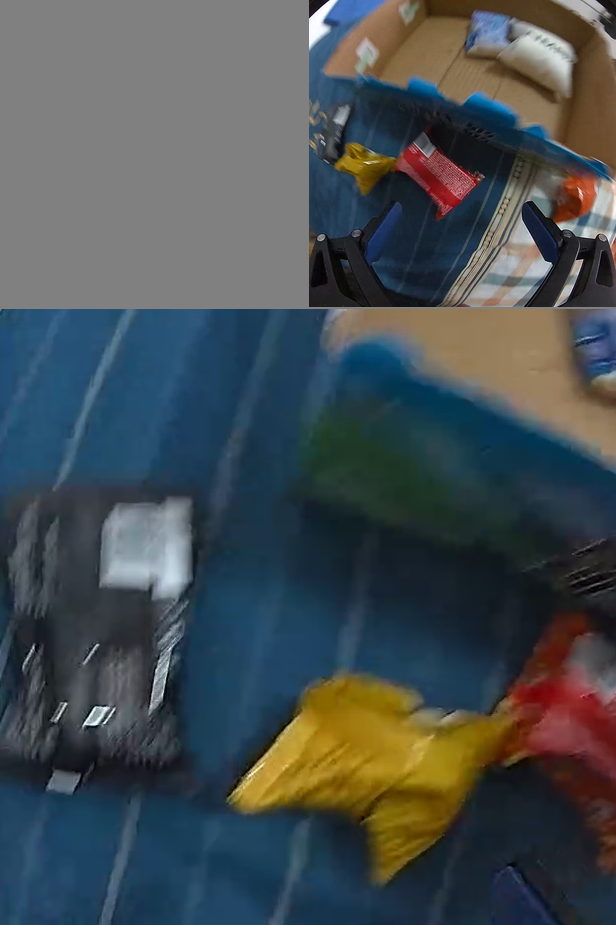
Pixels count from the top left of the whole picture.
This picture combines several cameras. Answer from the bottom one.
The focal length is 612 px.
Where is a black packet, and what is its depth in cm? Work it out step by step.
Location: (92, 631)
Edge pixels: (82, 785), (97, 486)
Apparent size = √((97 − 82)² + (785 − 486)²) = 299 px
Physical size ≈ 11.9 cm
Distance = focal length × physical size / apparent size = 612 × 11.9 / 299 = 24.4 cm
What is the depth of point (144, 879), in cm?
23.2
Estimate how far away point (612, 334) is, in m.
0.237
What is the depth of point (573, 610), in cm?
25.0
